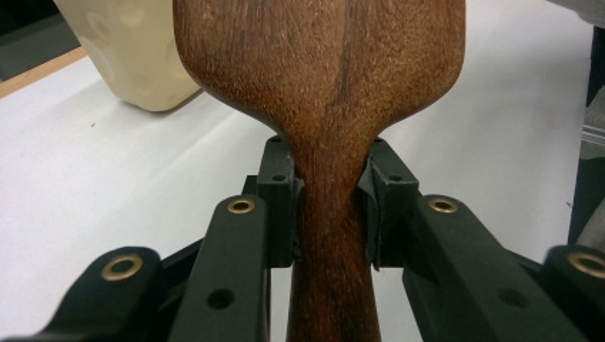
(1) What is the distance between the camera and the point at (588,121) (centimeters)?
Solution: 23.1 cm
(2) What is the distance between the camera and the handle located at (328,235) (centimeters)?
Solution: 8.8 cm
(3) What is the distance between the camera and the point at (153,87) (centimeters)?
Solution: 25.7 cm
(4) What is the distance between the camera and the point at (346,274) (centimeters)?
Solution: 8.6 cm
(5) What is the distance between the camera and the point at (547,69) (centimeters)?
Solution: 28.2 cm
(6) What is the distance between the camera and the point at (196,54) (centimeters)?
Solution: 9.6 cm
